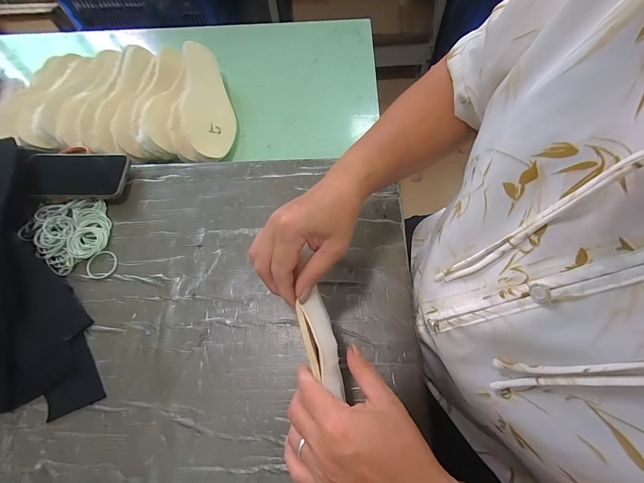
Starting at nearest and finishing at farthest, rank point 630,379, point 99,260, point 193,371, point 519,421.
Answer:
point 630,379
point 519,421
point 193,371
point 99,260

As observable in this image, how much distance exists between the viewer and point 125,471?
318 mm

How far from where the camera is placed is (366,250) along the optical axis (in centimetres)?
40.0

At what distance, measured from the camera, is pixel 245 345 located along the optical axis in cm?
36.4

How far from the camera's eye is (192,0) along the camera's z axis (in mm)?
1277

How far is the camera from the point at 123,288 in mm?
405

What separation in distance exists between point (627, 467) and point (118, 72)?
2.686 ft

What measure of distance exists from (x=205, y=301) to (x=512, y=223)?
34.9 cm

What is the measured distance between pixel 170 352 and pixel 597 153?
1.443 feet

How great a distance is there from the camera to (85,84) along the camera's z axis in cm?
59.0

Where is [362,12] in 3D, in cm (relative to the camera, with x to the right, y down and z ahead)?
(18.2, -102.7, 133.5)

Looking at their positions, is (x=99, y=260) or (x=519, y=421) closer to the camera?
(x=519, y=421)

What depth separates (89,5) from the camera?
1.360m

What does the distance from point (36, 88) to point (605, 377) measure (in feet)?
2.948

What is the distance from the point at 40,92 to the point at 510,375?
840 millimetres

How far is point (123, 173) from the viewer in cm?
45.9

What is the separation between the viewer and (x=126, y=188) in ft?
1.536

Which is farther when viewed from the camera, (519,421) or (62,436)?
(62,436)

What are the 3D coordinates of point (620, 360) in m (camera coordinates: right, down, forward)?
(0.164, 0.065, 0.164)

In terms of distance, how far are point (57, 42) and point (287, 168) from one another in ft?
2.841

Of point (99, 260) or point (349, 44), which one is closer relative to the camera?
point (99, 260)

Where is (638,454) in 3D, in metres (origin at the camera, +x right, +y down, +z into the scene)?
(0.164, 0.111, 0.155)

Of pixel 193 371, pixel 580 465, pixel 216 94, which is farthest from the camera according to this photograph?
pixel 216 94
